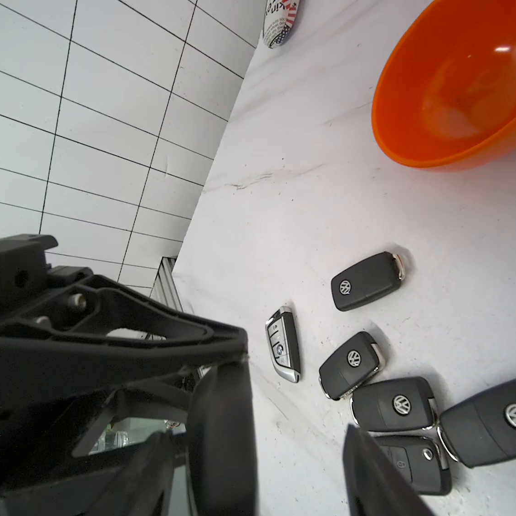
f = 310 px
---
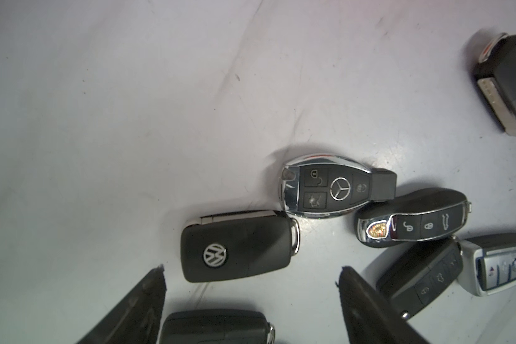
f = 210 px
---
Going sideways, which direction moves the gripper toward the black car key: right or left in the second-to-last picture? Right.
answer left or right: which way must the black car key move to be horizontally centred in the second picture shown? Left.
